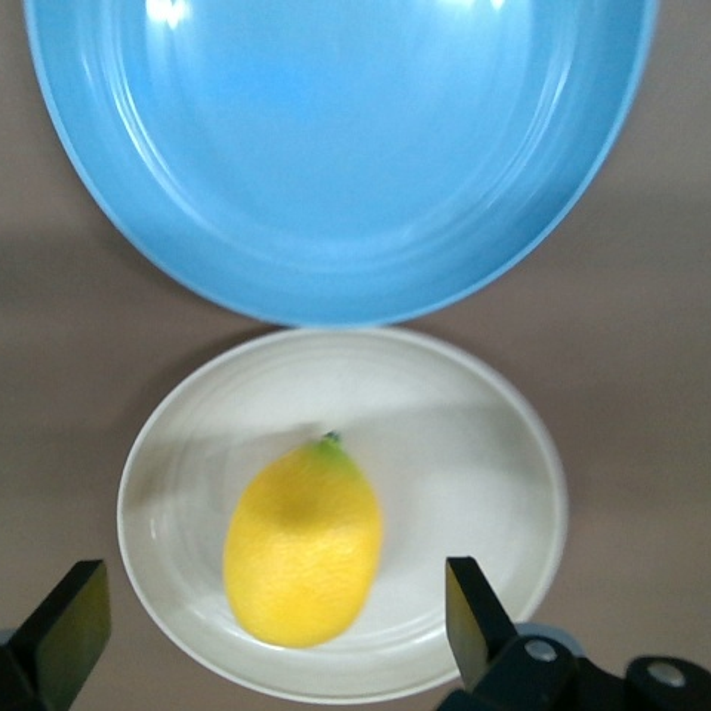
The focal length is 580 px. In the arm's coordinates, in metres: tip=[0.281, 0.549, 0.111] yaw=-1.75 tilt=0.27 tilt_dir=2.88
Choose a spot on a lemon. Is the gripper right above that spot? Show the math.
Lemon: pixel (304, 536)
Going straight down, the gripper lands at: (294, 409)
Offset right in the picture ~ 0.006 m
Offset up in the picture ~ -0.032 m
Picture right, in the arm's axes = (cos(yaw), sin(yaw)) = (cos(-1.75), sin(-1.75)) = (-0.178, -0.984)
Picture up, in the arm's axes = (-sin(yaw), cos(yaw)) = (0.984, -0.178)
Move = offset right * picture right + offset up * picture up = 0.006 * (-0.178, -0.984) + (-0.032) * (0.984, -0.178) = (-0.033, 0.000) m
Goal = tip + move = (0.281, 0.549) + (-0.033, 0.000) = (0.248, 0.549) m
Distance to move = sqrt((-0.033)**2 + 0.000**2) = 0.033 m
Lined up (within 0.02 m)? 0.033 >= 0.02, so no
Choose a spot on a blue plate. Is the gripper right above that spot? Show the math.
Blue plate: pixel (323, 162)
Going straight down, the gripper lands at: (294, 409)
Offset right in the picture ~ 0.014 m
Offset up in the picture ~ 0.103 m
Picture right, in the arm's axes = (cos(yaw), sin(yaw)) = (cos(-1.75), sin(-1.75)) = (-0.178, -0.984)
Picture up, in the arm's axes = (-sin(yaw), cos(yaw)) = (0.984, -0.178)
Move = offset right * picture right + offset up * picture up = 0.014 * (-0.178, -0.984) + 0.103 * (0.984, -0.178) = (0.099, -0.032) m
Goal = tip + move = (0.281, 0.549) + (0.099, -0.032) = (0.380, 0.517) m
Distance to move = sqrt(0.099**2 + (-0.032)**2) = 0.104 m
Lined up (within 0.02 m)? 0.104 >= 0.02, so no
